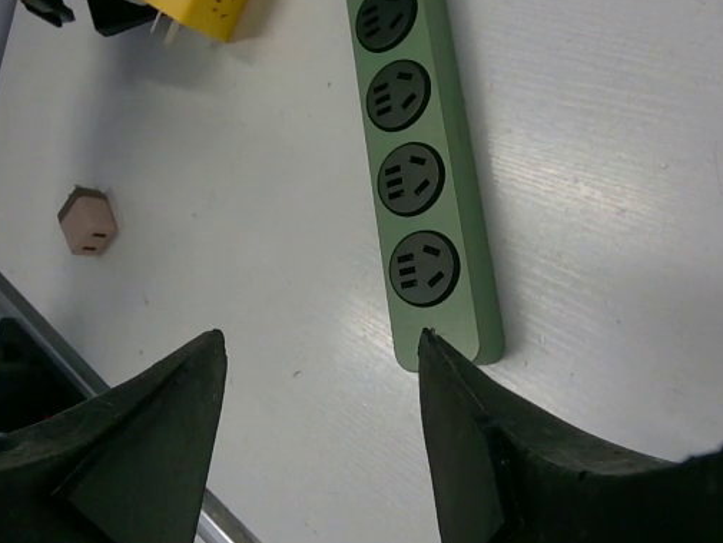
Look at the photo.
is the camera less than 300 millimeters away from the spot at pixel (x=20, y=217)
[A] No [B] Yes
[A]
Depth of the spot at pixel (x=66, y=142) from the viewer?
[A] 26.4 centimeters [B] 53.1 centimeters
[B]
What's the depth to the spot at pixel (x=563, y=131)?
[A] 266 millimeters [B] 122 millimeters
[A]
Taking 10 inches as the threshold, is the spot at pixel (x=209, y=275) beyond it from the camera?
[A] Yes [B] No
[A]
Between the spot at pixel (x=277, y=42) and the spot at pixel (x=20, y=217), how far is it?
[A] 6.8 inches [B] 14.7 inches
[B]
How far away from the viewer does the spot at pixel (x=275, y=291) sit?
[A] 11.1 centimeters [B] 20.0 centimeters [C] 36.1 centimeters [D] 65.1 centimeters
[C]
